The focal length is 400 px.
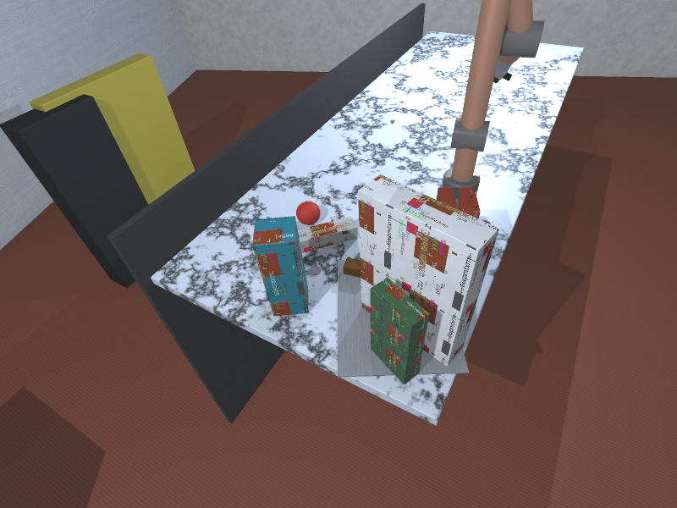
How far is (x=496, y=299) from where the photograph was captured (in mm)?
1938

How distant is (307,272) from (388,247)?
0.311 meters

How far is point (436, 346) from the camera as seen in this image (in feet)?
2.343

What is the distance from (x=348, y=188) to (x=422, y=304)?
54.5 cm

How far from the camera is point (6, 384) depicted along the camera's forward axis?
1.776m

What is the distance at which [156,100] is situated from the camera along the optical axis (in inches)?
78.25

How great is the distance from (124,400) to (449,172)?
5.235 ft

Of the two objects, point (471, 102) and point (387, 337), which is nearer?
point (387, 337)

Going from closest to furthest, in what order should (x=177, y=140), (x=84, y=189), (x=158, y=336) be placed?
(x=84, y=189) < (x=158, y=336) < (x=177, y=140)

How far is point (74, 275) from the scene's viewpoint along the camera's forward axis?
2.226 meters

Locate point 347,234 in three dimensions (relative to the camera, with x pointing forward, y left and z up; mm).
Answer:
(960, -21, 48)

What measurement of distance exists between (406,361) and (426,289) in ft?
0.409

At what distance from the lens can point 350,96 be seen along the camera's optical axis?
158.3 centimetres

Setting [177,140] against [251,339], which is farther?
[177,140]

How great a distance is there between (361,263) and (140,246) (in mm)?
546

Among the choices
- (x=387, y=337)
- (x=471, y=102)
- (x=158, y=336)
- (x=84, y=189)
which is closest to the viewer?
(x=387, y=337)

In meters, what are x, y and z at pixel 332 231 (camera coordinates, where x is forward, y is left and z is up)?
(0.949, 0.013, 0.053)

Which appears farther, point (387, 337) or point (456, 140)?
point (456, 140)

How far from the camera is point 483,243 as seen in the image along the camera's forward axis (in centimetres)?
51.9

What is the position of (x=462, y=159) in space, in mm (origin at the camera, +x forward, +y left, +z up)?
(1013, -316, 240)

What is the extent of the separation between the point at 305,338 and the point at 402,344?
9.21 inches

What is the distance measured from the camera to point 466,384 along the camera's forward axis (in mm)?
1646

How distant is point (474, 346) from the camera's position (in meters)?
1.766
